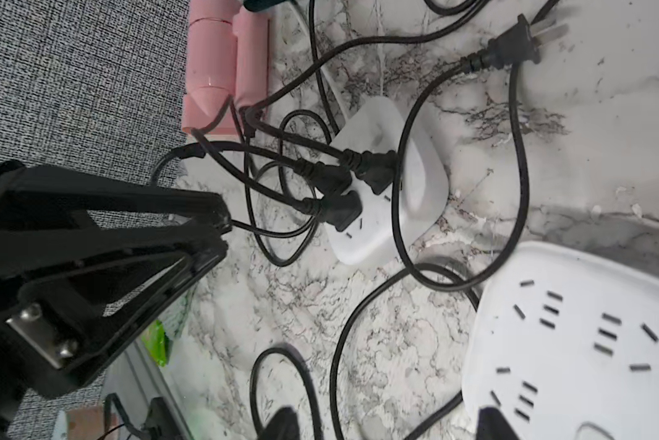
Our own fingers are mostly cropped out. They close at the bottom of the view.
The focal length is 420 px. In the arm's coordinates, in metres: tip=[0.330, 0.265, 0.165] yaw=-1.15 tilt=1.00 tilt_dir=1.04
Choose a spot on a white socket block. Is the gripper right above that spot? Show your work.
White socket block: at (591, 359)
Where the gripper would land: (579, 390)
Offset right in the image: about 0.008 m
Offset up in the image: about 0.012 m
Image right, in the arm's axes = (cos(yaw), sin(yaw)) = (cos(-1.15), sin(-1.15)) = (0.408, -0.913)
Image up, in the arm's axes = (-sin(yaw), cos(yaw)) = (0.913, 0.408)
Move = offset right * image right + offset up * image up = 0.008 * (0.408, -0.913) + 0.012 * (0.913, 0.408) = (0.014, -0.002) m
New position = tip + move = (0.330, 0.265) + (0.014, -0.002) = (0.344, 0.263) m
Length of the move = sqrt(0.014^2 + (-0.002)^2) = 0.014 m
Lined up (within 0.02 m)? 0.014 < 0.02, so yes
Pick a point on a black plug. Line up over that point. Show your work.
Black plug: at (339, 207)
Where the gripper would land: (579, 390)
Offset right in the image: about -0.139 m
Offset up in the image: about 0.100 m
Image right, in the arm's axes = (cos(yaw), sin(yaw)) = (cos(-1.15), sin(-1.15)) = (0.408, -0.913)
Image up, in the arm's axes = (-sin(yaw), cos(yaw)) = (0.913, 0.408)
Move = offset right * image right + offset up * image up = -0.139 * (0.408, -0.913) + 0.100 * (0.913, 0.408) = (0.035, 0.168) m
New position = tip + move = (0.330, 0.265) + (0.035, 0.168) = (0.365, 0.433) m
Length of the move = sqrt(0.035^2 + 0.168^2) = 0.172 m
Lined up to begin with (within 0.02 m)? 0.172 >= 0.02, so no
